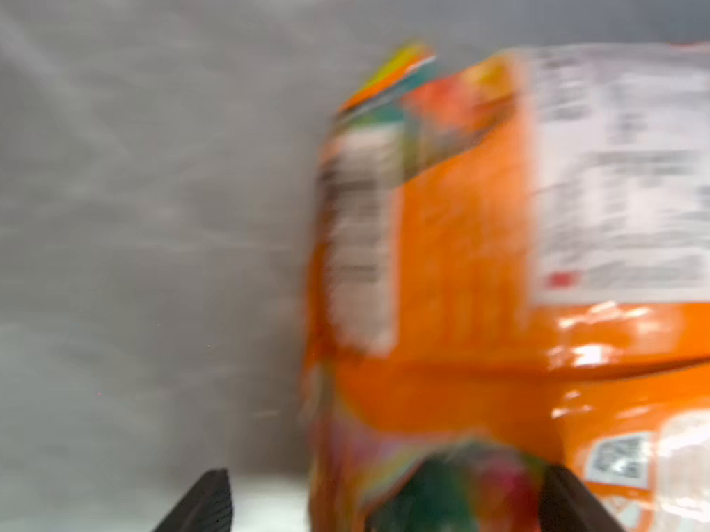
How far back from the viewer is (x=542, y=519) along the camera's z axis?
90mm

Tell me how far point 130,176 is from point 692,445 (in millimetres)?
125

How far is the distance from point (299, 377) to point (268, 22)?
7.9 cm

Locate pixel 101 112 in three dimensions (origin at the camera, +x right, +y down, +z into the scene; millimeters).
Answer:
(-57, -33, 108)

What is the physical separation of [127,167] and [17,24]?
0.120 ft

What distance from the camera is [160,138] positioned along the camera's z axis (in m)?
0.109

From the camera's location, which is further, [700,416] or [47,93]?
[47,93]

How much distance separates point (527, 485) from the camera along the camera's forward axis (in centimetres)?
8.6

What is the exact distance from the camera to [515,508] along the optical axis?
0.281ft

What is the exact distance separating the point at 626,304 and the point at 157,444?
105 mm

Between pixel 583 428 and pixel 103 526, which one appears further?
pixel 103 526

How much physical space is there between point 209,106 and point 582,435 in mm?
101

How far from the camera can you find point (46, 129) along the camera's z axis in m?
0.108

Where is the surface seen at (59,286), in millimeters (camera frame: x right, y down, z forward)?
(-66, 4, 111)

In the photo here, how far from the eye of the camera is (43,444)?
0.375 ft

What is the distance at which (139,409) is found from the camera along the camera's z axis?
0.115 metres

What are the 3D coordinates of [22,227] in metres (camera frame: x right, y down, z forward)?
(-0.073, -0.009, 0.109)

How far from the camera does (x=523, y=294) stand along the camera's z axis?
7.9cm

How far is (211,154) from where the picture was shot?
0.361ft

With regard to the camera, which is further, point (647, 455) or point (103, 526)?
point (103, 526)

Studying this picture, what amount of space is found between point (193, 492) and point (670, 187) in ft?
0.317
